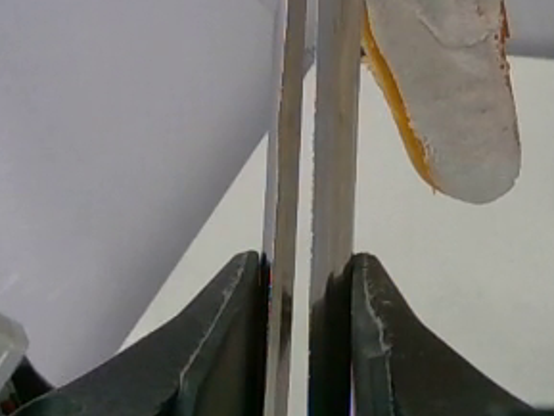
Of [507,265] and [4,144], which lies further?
[4,144]

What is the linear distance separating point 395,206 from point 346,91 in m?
0.632

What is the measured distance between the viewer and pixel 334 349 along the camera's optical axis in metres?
0.118

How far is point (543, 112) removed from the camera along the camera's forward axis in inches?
27.71

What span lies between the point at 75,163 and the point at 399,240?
384 millimetres

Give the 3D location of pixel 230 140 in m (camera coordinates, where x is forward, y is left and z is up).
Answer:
(0.995, 0.059, 0.089)

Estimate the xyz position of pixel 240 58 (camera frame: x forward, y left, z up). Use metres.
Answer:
(0.983, 0.046, 0.195)

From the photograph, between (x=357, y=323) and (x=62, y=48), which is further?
(x=62, y=48)

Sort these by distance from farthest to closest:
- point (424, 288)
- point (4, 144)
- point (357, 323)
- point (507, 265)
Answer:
point (4, 144)
point (424, 288)
point (507, 265)
point (357, 323)

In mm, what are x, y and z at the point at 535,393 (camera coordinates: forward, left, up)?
(562, -198, -142)

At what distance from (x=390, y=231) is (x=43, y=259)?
0.397 meters

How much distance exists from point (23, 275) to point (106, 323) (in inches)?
4.85

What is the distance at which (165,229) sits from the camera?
0.959 m

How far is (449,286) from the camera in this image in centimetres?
66.5

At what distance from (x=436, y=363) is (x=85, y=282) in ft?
2.799

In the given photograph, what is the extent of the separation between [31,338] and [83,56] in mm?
324

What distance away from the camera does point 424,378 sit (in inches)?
3.35

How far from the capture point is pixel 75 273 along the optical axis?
89.6 centimetres

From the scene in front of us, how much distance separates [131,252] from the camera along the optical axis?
0.935m

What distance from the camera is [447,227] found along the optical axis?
27.65 inches

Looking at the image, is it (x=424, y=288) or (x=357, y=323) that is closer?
(x=357, y=323)

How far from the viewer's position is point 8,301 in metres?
0.854

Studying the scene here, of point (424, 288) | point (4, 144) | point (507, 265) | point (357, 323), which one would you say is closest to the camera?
point (357, 323)
